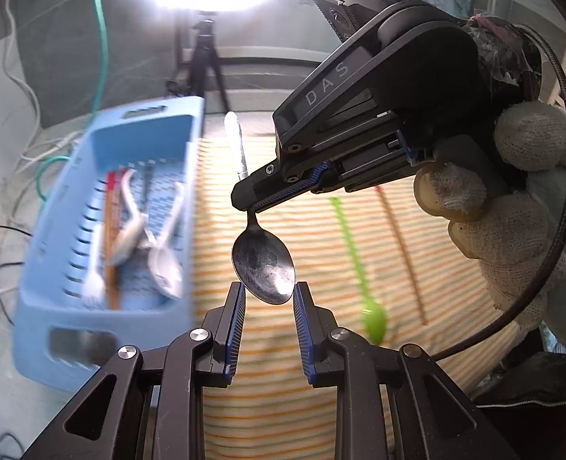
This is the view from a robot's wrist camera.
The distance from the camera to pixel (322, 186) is 14 centimetres.
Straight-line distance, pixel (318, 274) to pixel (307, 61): 48 centimetres.
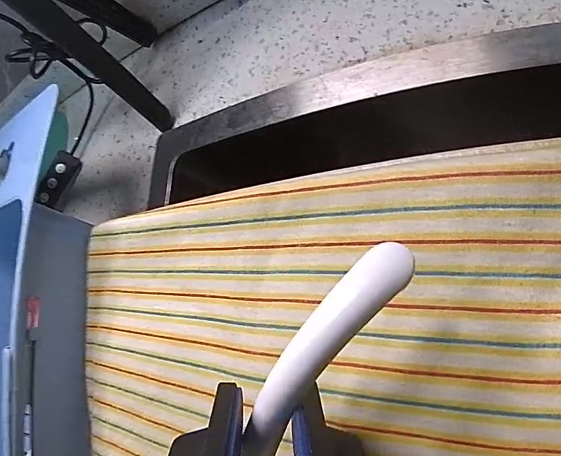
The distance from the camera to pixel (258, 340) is 15 centimetres.
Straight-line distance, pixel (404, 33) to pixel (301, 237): 11 centimetres.
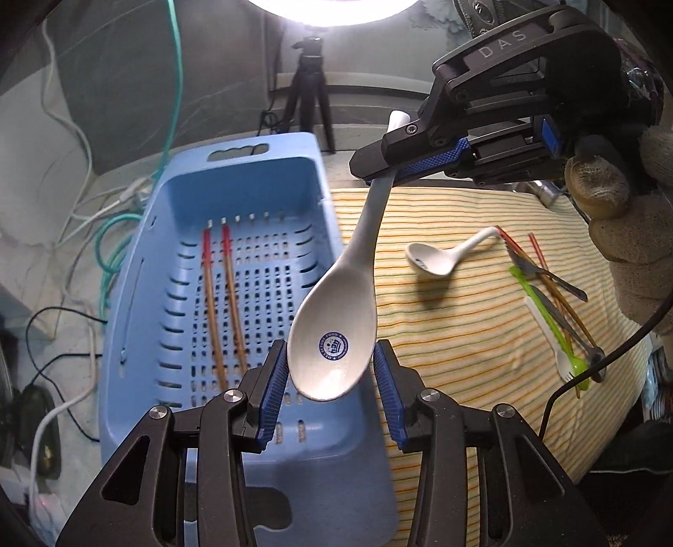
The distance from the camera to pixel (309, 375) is 11 centimetres.
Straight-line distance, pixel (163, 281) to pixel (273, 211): 15 centimetres.
